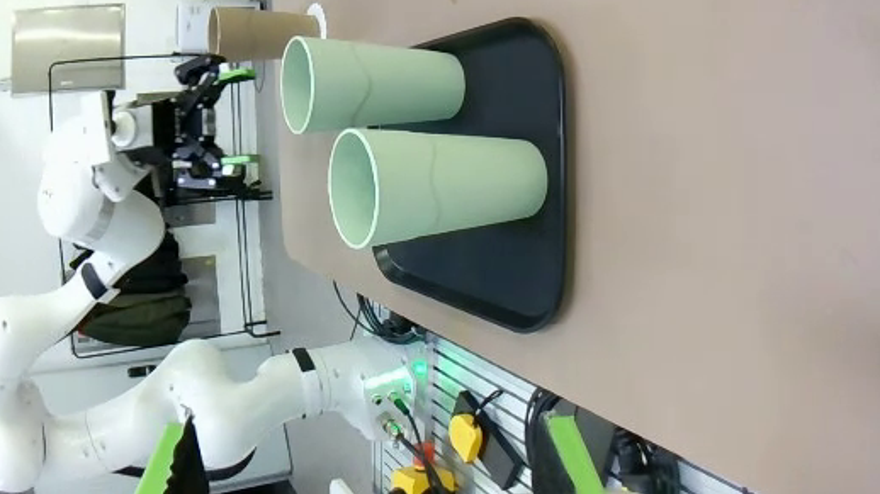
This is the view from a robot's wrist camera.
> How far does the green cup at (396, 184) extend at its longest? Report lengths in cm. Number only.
17.3
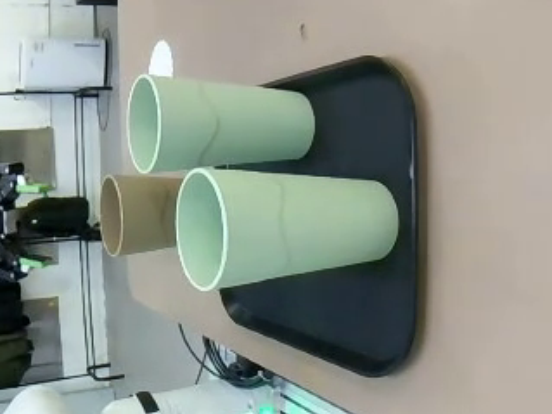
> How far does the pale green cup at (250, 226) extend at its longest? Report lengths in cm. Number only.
17.2
